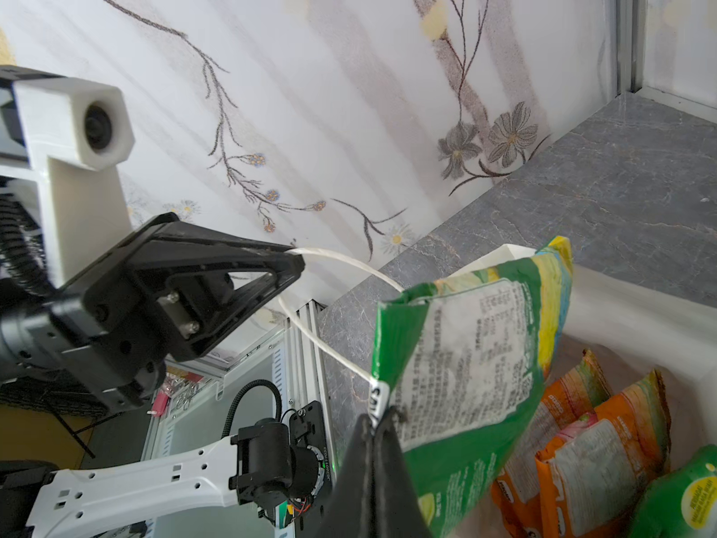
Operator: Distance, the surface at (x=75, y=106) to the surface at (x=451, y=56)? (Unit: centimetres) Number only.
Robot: 46.5
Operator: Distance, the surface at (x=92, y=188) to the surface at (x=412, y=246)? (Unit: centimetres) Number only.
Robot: 51.0
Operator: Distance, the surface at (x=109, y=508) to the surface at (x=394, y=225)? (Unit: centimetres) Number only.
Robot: 54.0
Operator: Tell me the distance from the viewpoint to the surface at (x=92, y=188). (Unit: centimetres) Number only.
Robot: 15.7
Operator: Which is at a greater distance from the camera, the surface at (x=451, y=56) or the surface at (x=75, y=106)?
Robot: surface at (x=451, y=56)
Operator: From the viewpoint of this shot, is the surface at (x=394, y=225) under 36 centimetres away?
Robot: no
